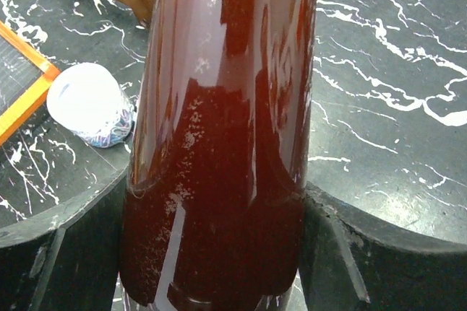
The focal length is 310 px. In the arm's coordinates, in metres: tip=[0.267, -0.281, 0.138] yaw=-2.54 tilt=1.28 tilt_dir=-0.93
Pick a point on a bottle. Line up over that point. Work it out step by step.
Bottle: at (213, 204)
Going straight down, the gripper lands at: (208, 177)
Gap right in the image: about 0.010 m
Gap up in the image: about -0.024 m
Image right, in the arm's axes = (cos(yaw), sin(yaw)) = (cos(-2.54), sin(-2.54)) = (-0.824, -0.566)
Image up, in the arm's axes = (-sin(yaw), cos(yaw)) = (0.566, -0.824)
Move = gap right * image right + gap up * image up = 0.010 * (-0.824, -0.566) + (-0.024) * (0.566, -0.824) = (-0.022, 0.014) m
New position = tip + move = (0.267, -0.281) + (-0.022, 0.014) = (0.245, -0.267) m
Distance to move = sqrt((-0.022)^2 + 0.014^2) = 0.026 m
Lined up before the move (within 0.02 m)? 0.026 >= 0.02, so no
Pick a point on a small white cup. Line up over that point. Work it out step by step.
Small white cup: at (90, 108)
Going straight down, the gripper lands at: (208, 177)
Gap right in the image: about -0.110 m
Gap up in the image: about 0.083 m
Image right, in the arm's axes = (cos(yaw), sin(yaw)) = (cos(-2.54), sin(-2.54)) = (-0.824, -0.566)
Image up, in the arm's axes = (-sin(yaw), cos(yaw)) = (0.566, -0.824)
Move = gap right * image right + gap up * image up = -0.110 * (-0.824, -0.566) + 0.083 * (0.566, -0.824) = (0.138, -0.006) m
New position = tip + move = (0.267, -0.281) + (0.138, -0.006) = (0.405, -0.287) m
Distance to move = sqrt(0.138^2 + (-0.006)^2) = 0.138 m
Lined up before the move (within 0.02 m)? 0.138 >= 0.02, so no
